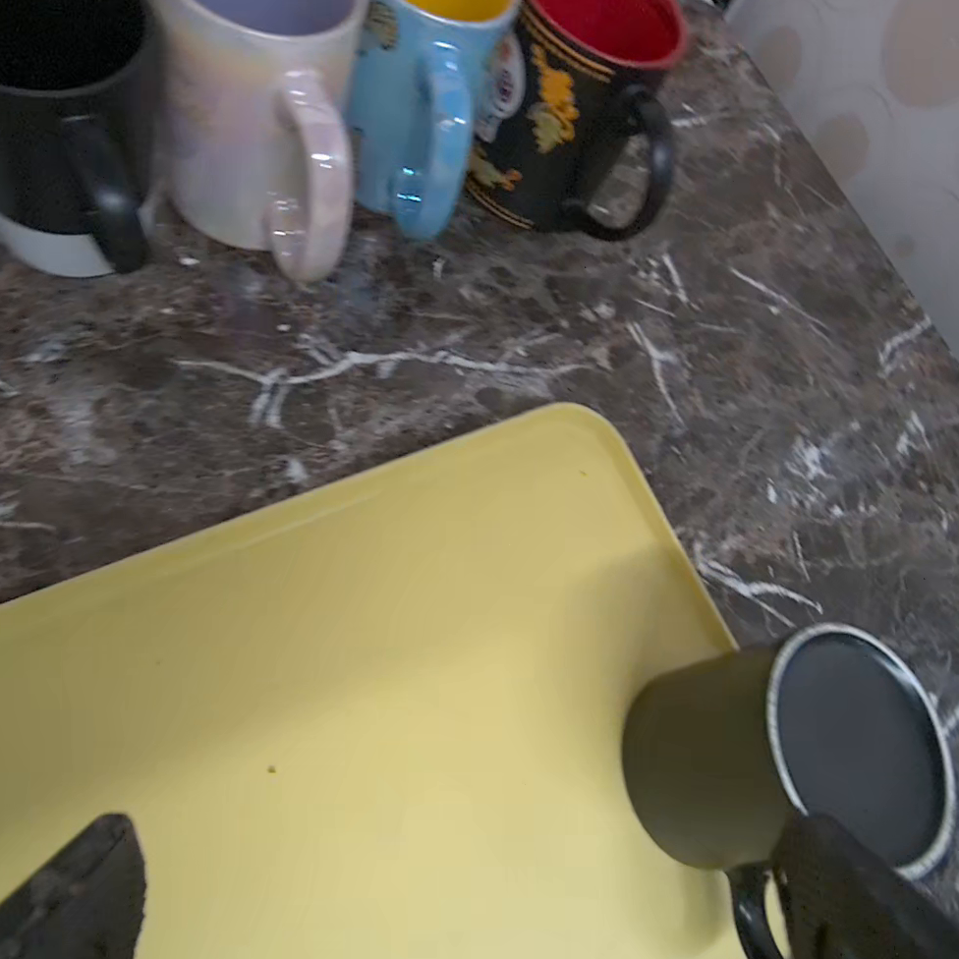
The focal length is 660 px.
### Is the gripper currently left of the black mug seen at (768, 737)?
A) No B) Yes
B

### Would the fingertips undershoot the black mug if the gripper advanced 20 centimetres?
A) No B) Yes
A

